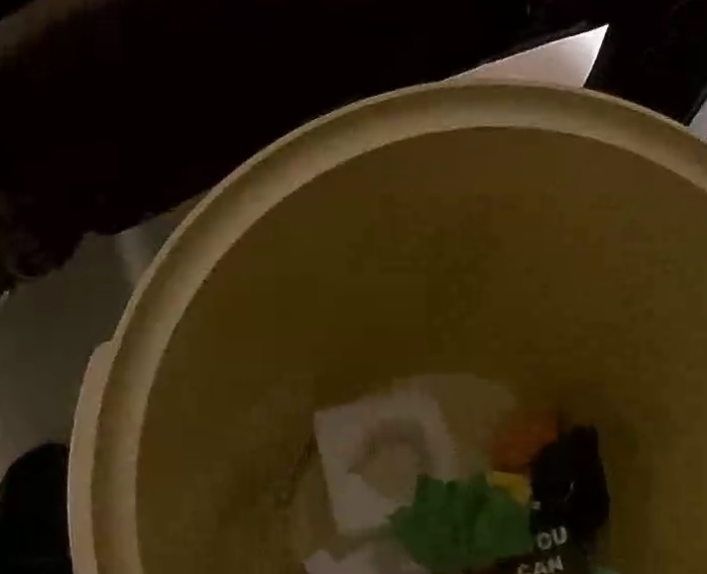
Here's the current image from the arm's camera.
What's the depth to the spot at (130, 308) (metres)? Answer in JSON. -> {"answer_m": 0.183}
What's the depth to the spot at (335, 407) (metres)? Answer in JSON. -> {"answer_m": 0.389}
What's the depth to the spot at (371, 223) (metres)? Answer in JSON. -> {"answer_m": 0.247}
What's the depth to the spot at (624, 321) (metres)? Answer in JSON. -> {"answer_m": 0.311}
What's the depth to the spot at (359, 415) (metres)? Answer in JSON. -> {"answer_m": 0.396}
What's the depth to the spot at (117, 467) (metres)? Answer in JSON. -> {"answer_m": 0.169}
